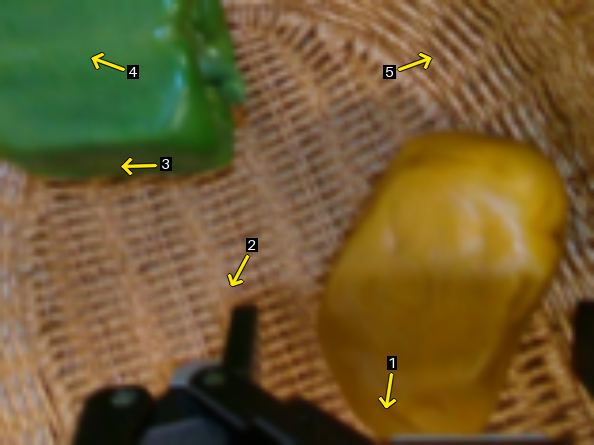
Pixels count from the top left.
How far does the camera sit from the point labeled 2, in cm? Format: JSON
{"value_cm": 24.9}
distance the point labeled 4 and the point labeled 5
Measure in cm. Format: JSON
{"value_cm": 10.8}
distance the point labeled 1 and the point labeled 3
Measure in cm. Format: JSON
{"value_cm": 10.8}
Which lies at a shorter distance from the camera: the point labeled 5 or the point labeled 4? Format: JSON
{"value": "point labeled 4"}
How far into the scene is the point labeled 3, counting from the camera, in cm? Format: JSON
{"value_cm": 22.2}
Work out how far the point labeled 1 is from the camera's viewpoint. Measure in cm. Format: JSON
{"value_cm": 19.5}
